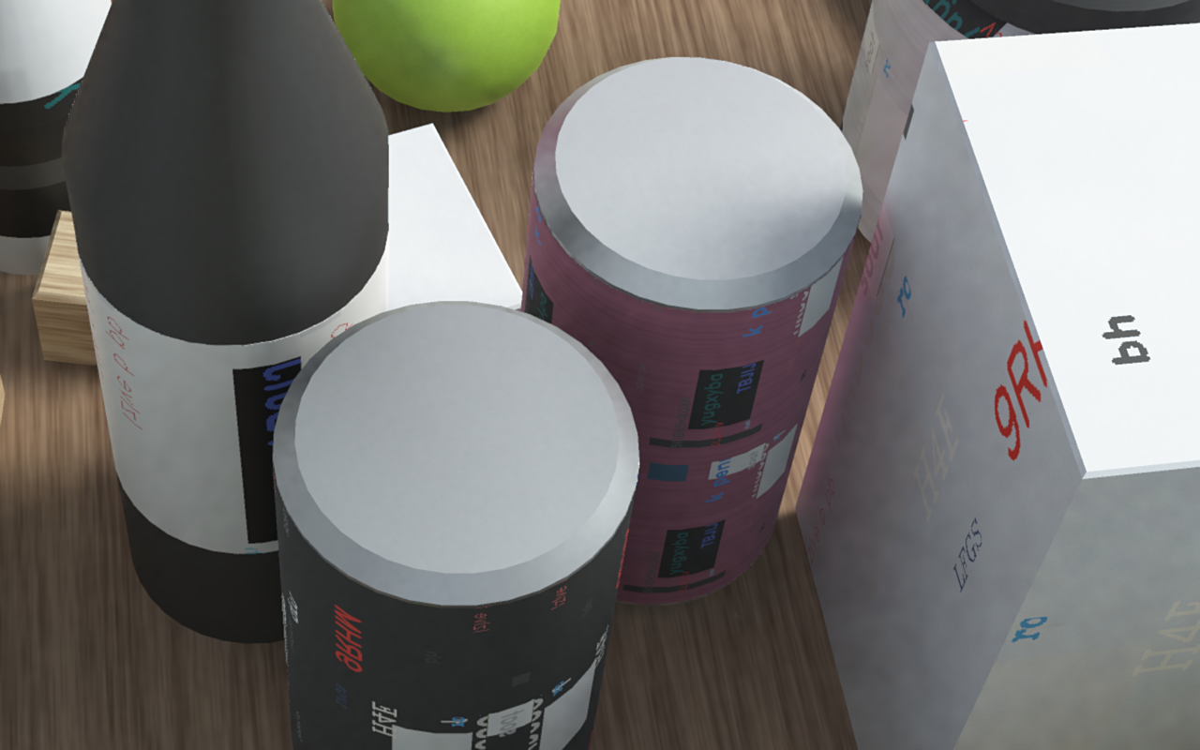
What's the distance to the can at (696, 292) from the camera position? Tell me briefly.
About 16.6 inches from the camera.
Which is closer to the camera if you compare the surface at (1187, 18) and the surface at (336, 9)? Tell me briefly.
It looks like the surface at (1187, 18) is nearer.
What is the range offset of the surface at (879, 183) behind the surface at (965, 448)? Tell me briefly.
Around 6.2 inches deeper.
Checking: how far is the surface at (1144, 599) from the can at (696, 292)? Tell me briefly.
Looks like 3.9 inches.
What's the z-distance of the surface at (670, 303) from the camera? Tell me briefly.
16.6 inches or so.
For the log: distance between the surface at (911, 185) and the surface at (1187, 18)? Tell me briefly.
Around 4.6 inches, point to point.
